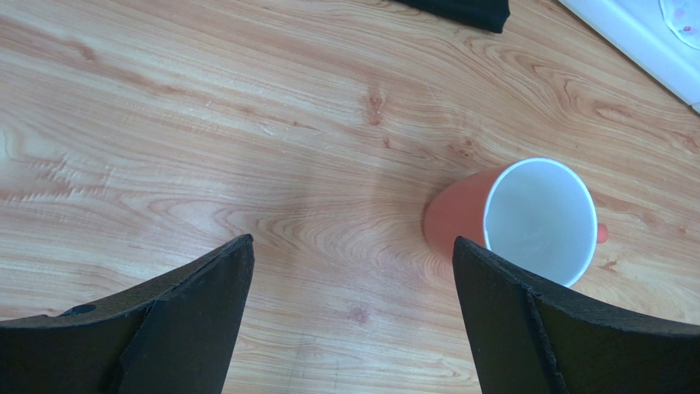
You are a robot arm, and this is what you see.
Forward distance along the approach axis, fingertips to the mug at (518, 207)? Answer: 88 mm
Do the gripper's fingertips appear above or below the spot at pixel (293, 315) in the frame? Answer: Above
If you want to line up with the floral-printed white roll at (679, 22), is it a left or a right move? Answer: Right
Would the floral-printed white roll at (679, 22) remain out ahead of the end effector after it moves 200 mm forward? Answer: Yes
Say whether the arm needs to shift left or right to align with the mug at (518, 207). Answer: Right
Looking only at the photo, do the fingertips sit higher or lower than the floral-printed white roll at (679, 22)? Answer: Lower
